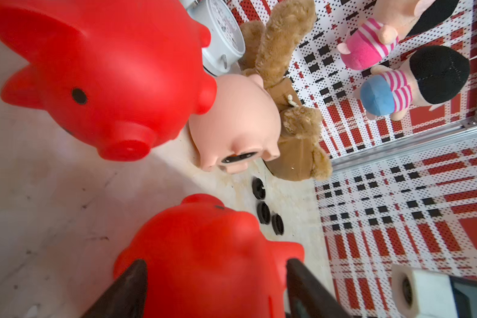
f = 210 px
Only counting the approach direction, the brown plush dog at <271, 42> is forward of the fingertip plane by 29.4 cm.
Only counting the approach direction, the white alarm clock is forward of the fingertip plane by 29.8 cm.
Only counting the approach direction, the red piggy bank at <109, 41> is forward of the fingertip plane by 4.6 cm.
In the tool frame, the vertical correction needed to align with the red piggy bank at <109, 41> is 8.9 cm up.
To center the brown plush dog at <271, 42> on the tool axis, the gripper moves 8.9 cm right and 8.9 cm up.
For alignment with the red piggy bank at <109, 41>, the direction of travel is left.
